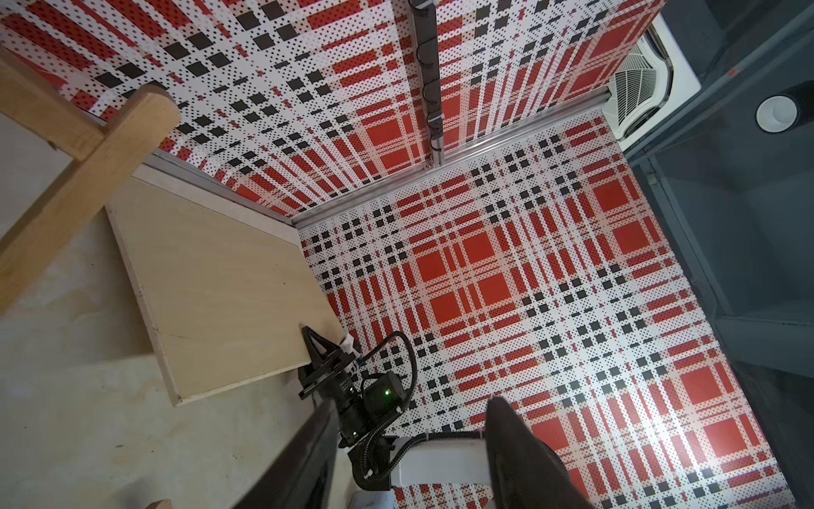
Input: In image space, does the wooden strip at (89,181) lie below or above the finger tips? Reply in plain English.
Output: In the picture, the wooden strip at (89,181) is above the finger tips.
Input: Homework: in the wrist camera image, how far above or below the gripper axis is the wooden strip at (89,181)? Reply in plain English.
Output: The wooden strip at (89,181) is 5.0 centimeters up.
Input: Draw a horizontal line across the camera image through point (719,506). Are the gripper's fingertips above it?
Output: Yes.
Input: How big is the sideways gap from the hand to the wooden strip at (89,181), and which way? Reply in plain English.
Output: Probably 17.5 centimeters to the left.
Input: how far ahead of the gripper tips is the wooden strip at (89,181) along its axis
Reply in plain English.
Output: The wooden strip at (89,181) is 9.2 centimeters ahead.
